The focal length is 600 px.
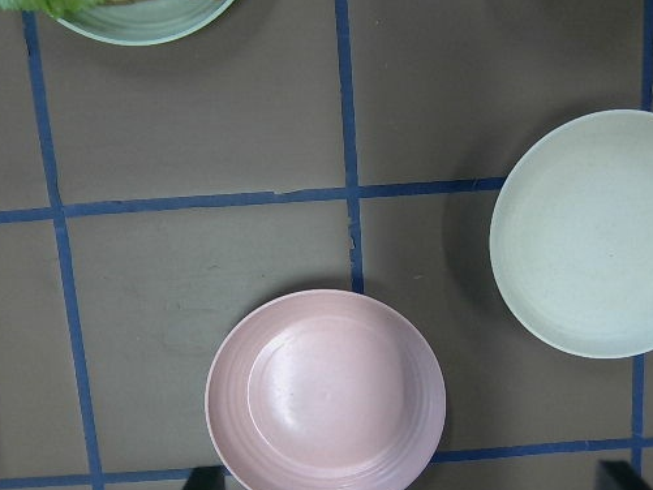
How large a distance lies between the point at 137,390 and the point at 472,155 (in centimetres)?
35.1

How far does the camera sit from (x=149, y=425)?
0.539 meters

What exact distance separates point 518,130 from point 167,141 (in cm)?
28.6

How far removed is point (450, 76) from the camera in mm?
483

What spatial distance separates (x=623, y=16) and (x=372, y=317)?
12.49 inches

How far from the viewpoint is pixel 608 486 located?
134mm

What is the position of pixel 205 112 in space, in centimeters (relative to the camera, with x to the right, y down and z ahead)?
(-9.7, -10.7, 49.5)

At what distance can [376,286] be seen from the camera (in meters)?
0.513

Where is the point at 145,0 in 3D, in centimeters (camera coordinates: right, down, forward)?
(-13.8, -18.7, 47.3)

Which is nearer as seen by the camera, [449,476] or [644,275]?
[644,275]

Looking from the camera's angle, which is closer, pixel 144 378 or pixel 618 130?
pixel 618 130

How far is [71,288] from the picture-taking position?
1.712ft

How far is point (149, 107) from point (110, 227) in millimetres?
104

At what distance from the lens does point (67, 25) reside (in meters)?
0.464

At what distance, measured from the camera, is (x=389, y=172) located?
19.56 inches

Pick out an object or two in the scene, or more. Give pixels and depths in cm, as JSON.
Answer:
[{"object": "pink plate", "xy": [323, 400], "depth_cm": 52.8}, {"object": "cream plate", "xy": [613, 232], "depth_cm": 49.2}]

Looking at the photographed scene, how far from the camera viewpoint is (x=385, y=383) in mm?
522

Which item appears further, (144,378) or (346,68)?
(144,378)
